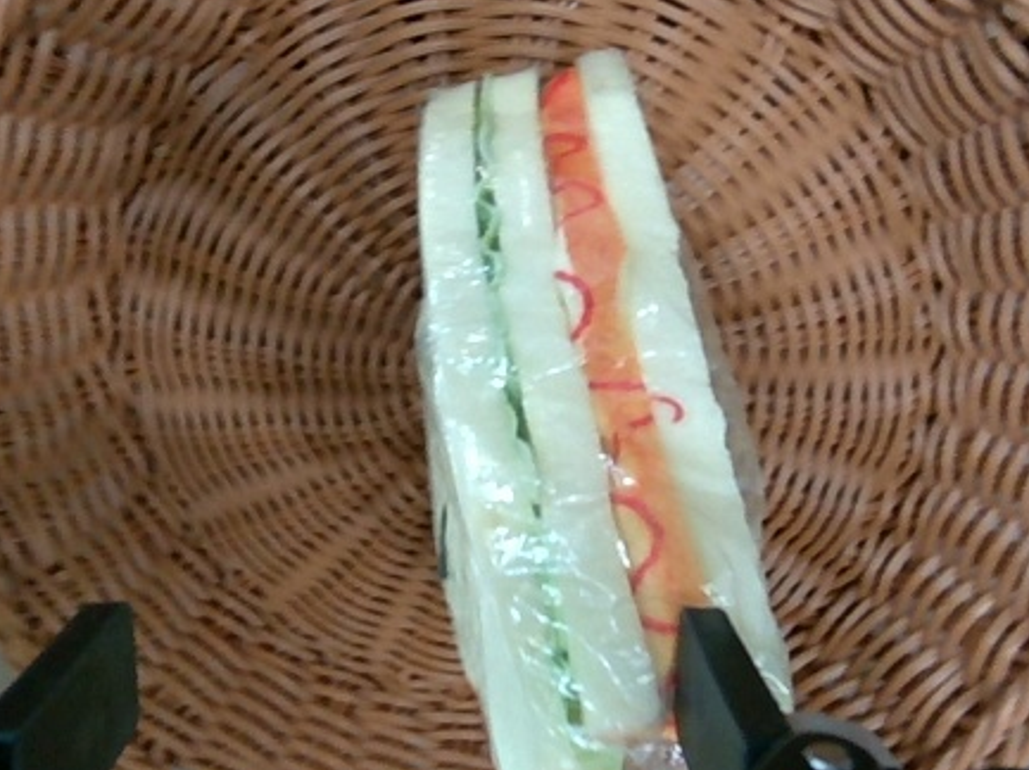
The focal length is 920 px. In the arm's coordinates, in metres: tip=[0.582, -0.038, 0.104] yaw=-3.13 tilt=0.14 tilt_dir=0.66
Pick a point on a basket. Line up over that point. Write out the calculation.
Basket: pixel (146, 217)
Going straight down, the gripper lands at: (434, 551)
Gap right in the image ≈ -0.088 m
Gap up in the image ≈ 0.058 m
Image right, in the arm's axes = (cos(yaw), sin(yaw)) = (cos(-3.13), sin(-3.13)) = (-1.000, -0.012)
Image up, in the arm's axes = (-sin(yaw), cos(yaw)) = (0.012, -1.000)
Move = gap right × image right + gap up × image up = -0.088 × (-1.000, -0.012) + 0.058 × (0.012, -1.000) = (0.089, -0.057) m
Goal = tip + move = (0.582, -0.038) + (0.089, -0.057) = (0.671, -0.095) m
Distance to move = √(0.089² + (-0.057)²) = 0.106 m
Already lined up (within 0.02 m)? 0.106 ≥ 0.02, so no
